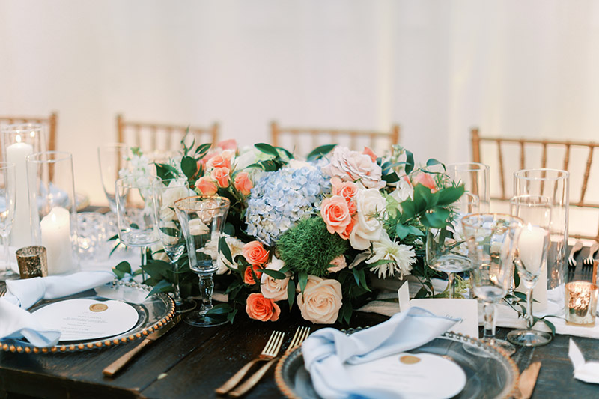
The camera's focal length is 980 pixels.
what depth is the light blue napkin near (366, 349) at
138 centimeters.
What is the distance between the camera and the gold knife near (139, 347)?
145 centimeters.
The white pillar candle near (21, 192) or the gold fork near (265, 367), farther from camera?
The white pillar candle.
The clear glass stemware near (531, 258) closer than 300 centimeters to the lens?
Yes.
